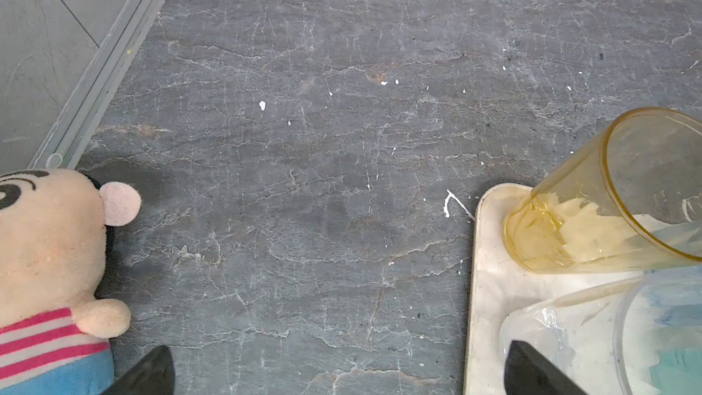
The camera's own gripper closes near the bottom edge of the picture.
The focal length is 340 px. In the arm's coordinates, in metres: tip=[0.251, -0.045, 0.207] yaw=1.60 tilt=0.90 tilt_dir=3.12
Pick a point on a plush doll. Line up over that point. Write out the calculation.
Plush doll: pixel (5, 285)
Where the gripper would land: (325, 353)
Offset right in the image: about -0.192 m
Offset up in the image: about 0.037 m
Image right, in the arm's axes = (cos(yaw), sin(yaw)) = (cos(1.60), sin(1.60)) = (-0.029, 1.000)
Image up, in the arm's axes = (-sin(yaw), cos(yaw)) = (-1.000, -0.029)
Move = offset right * image right + offset up * image up = -0.192 * (-0.029, 1.000) + 0.037 * (-1.000, -0.029) = (-0.031, -0.193) m
New position = tip + move = (0.251, -0.045) + (-0.031, -0.193) = (0.220, -0.238) m
Length of the move = sqrt((-0.031)^2 + (-0.193)^2) = 0.195 m
Lined up before the move (within 0.02 m)? 0.195 >= 0.02, so no
